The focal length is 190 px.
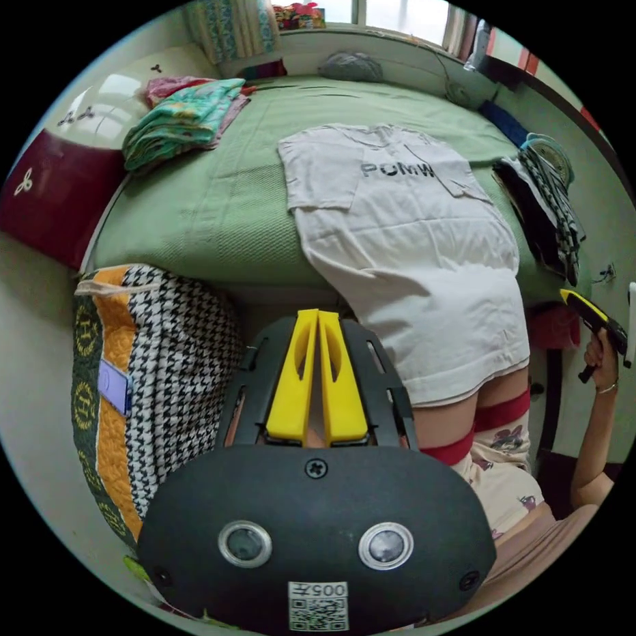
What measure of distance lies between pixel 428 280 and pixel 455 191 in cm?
30.6

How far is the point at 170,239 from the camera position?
354 mm

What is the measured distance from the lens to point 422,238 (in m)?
0.36

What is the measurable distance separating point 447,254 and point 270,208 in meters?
0.41

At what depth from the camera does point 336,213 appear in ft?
1.20

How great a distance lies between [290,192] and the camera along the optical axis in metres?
0.38

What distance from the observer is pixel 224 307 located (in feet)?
1.96

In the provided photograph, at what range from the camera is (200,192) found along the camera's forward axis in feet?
1.29

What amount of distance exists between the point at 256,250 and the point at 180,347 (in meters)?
0.31

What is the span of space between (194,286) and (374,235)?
468 mm

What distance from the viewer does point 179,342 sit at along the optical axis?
40.2 cm

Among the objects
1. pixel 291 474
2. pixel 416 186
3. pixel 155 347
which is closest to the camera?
pixel 291 474

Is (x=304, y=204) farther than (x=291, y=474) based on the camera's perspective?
Yes

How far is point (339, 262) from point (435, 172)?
1.360 ft

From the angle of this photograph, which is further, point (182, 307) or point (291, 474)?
point (182, 307)

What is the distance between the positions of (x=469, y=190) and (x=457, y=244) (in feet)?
0.76

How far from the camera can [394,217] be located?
1.199 ft

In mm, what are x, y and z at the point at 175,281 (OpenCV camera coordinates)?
(-359, -94, 398)

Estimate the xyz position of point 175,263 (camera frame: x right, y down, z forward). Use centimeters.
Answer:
(-33.1, -13.0, 36.4)

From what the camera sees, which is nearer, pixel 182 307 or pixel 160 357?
pixel 160 357

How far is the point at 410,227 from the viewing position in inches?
14.18

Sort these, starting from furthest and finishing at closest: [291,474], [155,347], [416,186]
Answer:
[416,186]
[155,347]
[291,474]

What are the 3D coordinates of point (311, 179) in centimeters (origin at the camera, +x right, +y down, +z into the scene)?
(-1.6, -32.3, 38.0)
